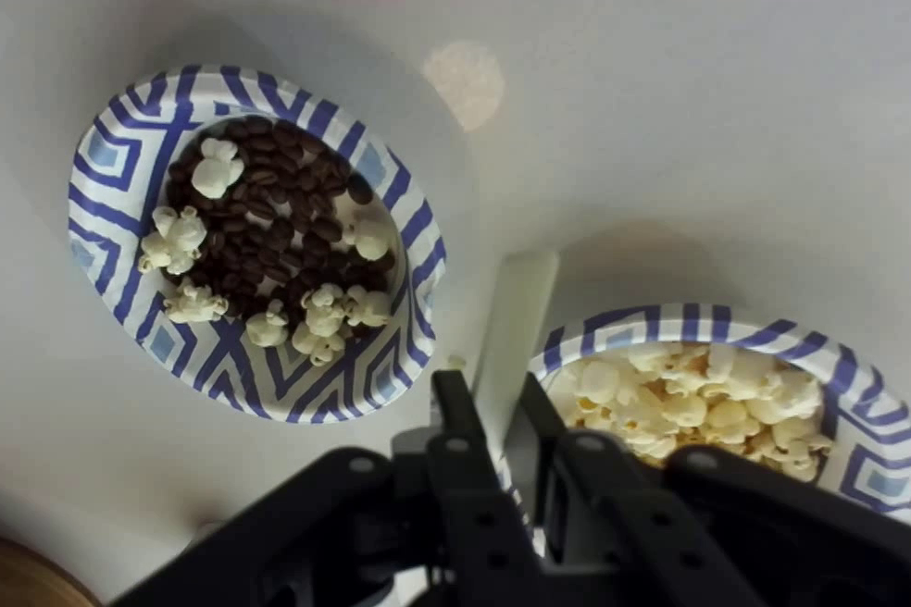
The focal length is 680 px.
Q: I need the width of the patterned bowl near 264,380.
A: 148 mm
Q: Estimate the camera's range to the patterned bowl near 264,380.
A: 306 mm
